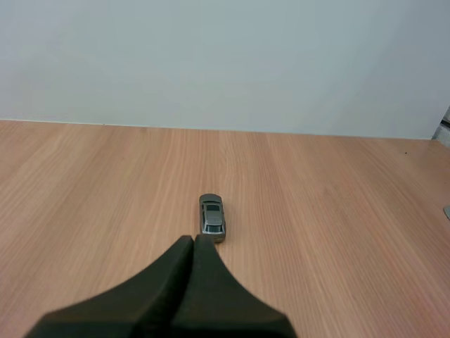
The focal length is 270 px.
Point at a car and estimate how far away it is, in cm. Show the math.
Position in the image: (213, 225)
Opposite edges: (199, 218), (223, 217)
Span in pixels = √((223 − 199)² + (218 − 217)²) = 24 px
Actual span ≈ 2.5 cm
Depth = focal length × actual span / span in pixels = 270 × 2.5 / 24 = 28.1 cm
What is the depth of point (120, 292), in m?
0.07
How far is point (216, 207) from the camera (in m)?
0.29
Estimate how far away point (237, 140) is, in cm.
46.3
